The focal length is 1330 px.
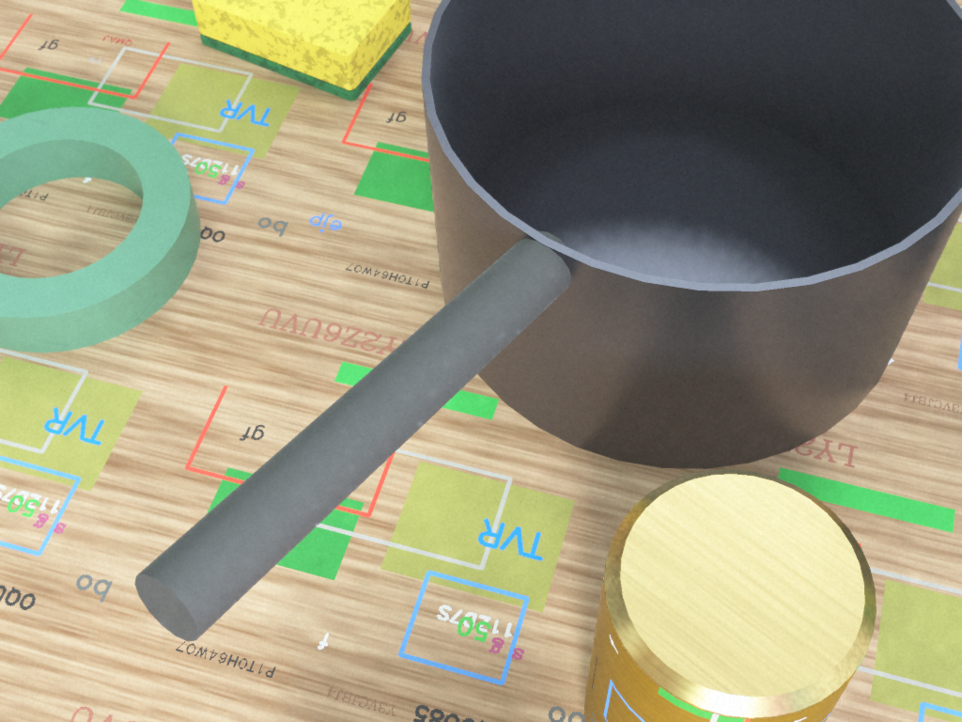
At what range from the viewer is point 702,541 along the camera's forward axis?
37.0 centimetres

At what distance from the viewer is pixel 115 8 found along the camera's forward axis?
65.9 centimetres

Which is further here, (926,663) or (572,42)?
(572,42)

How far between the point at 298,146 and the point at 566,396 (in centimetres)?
19.7

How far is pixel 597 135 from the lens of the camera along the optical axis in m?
0.602

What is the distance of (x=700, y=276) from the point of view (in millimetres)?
556

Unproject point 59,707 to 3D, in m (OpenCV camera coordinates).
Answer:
(-0.145, 0.119, 0.458)

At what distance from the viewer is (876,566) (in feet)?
1.592

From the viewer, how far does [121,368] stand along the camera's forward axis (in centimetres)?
53.8

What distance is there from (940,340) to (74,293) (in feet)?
1.143

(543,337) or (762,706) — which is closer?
(762,706)

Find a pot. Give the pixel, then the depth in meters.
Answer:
(649,189), 0.584 meters

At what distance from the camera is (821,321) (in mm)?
435

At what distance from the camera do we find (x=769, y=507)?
0.375 m

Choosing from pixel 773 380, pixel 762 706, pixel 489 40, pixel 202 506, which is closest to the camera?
pixel 762 706

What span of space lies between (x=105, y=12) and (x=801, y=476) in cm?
40.4

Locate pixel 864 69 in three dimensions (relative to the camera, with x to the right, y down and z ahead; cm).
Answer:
(15.7, -11.9, 54.5)

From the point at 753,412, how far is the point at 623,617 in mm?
142
